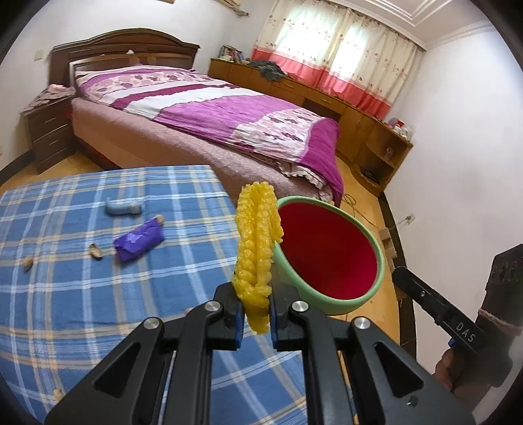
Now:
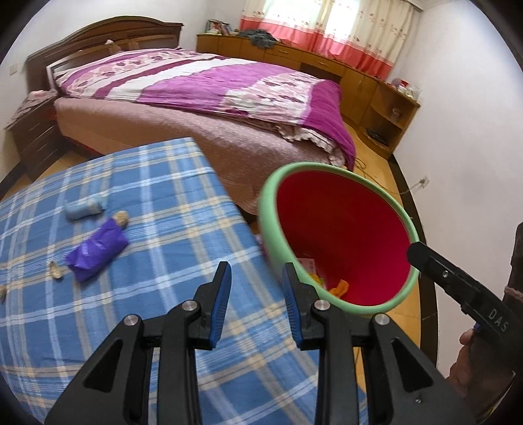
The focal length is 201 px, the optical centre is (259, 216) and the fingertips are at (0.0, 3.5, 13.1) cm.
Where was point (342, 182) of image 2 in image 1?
[329, 215]
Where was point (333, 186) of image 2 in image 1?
[321, 217]
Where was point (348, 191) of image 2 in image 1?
[334, 223]
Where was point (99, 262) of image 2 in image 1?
[142, 248]
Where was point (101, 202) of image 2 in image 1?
[141, 205]
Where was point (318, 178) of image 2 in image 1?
[308, 210]
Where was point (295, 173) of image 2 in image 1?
[289, 203]
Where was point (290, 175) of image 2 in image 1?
[285, 205]
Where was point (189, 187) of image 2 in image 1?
[210, 205]
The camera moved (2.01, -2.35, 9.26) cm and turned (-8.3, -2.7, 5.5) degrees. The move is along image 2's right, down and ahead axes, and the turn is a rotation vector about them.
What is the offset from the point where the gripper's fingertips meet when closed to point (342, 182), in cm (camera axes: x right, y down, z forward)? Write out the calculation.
In image 1: (329, 215)
Lens distortion: small
Without the rotation = (329, 215) rotated by (8.3, 2.7, -5.5) degrees = (339, 178)
Parallax in y = 178 - 182 = -4 px, too small to triangulate
Depth by eye ~ 32.5 cm
Right of the camera ~ 14.4 cm
Down from the camera ~ -5.9 cm
From the fingertips = (right, down, depth) - fingertips = (14.4, -5.9, 32.5) - (0.0, 3.5, 13.1) = (14.4, -9.4, 19.4) cm
Between the fingers? no
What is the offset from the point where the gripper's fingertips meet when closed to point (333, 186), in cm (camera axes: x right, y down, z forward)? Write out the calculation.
In image 1: (321, 217)
Lens distortion: small
Without the rotation = (321, 217) rotated by (8.3, 2.7, -5.5) degrees = (331, 181)
Parallax in y = 181 - 186 = -5 px, too small to triangulate
Depth by eye ~ 33.0 cm
Right of the camera ~ 12.8 cm
Down from the camera ~ -5.2 cm
From the fingertips = (right, down, depth) - fingertips = (12.8, -5.2, 33.0) - (0.0, 3.5, 13.1) = (12.8, -8.7, 19.9) cm
Between the fingers? no
